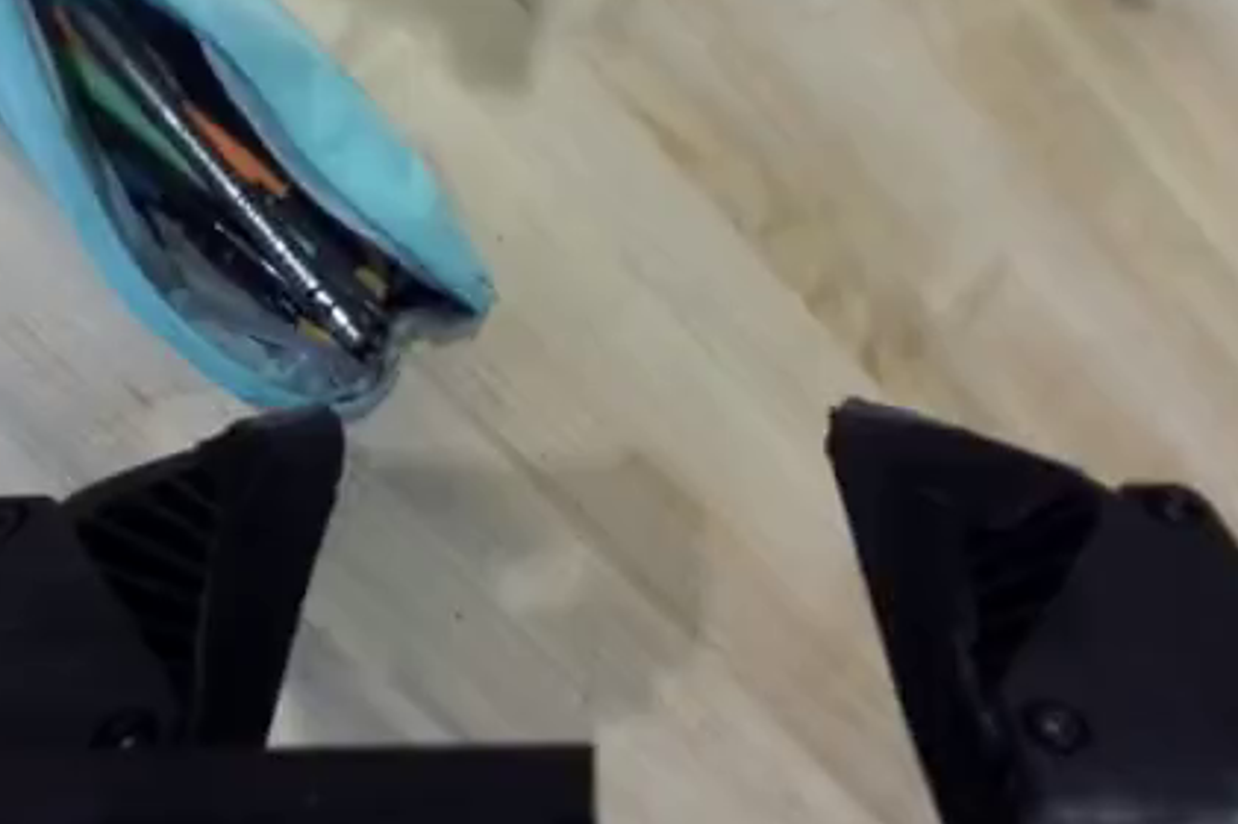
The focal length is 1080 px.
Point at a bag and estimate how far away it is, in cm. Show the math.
Position in the image: (266, 228)
Edges: (54, 194), (279, 4)
Apparent size = √((279 - 54)² + (194 - 4)²) = 294 px
Physical size ≈ 8.8 cm
Depth = focal length · physical size / apparent size = 1080 · 8.8 / 294 = 32.3 cm
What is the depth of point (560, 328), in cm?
43.0
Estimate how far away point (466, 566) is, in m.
0.415
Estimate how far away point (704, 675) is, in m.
0.442
